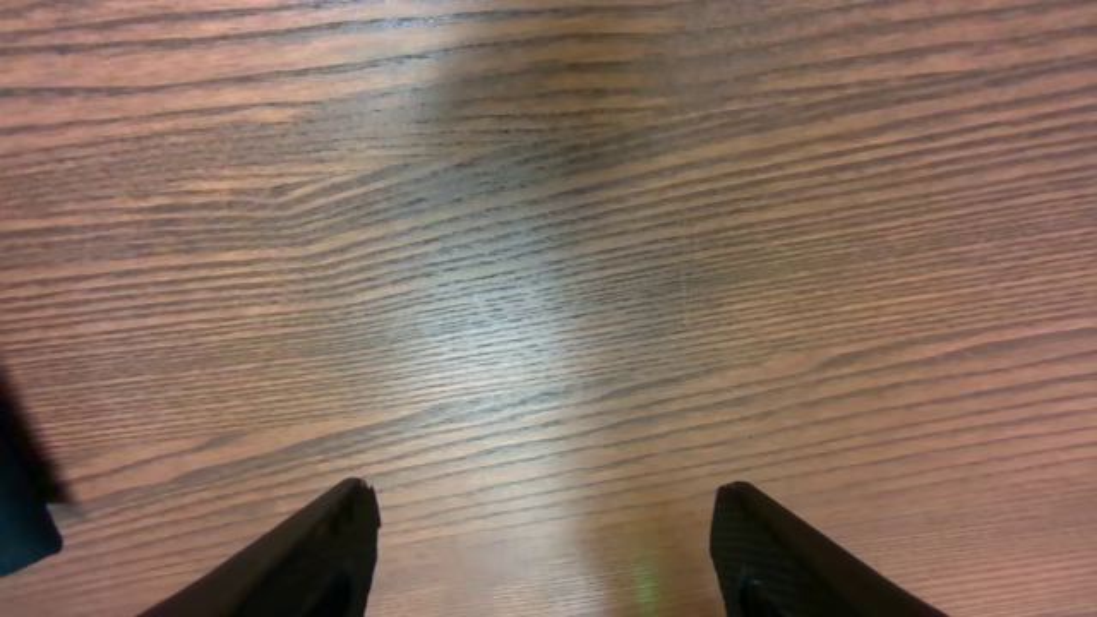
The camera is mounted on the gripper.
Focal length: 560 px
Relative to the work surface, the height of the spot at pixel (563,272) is 0.0 cm.
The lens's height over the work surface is 15.5 cm.
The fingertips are 9.4 cm off the work surface.
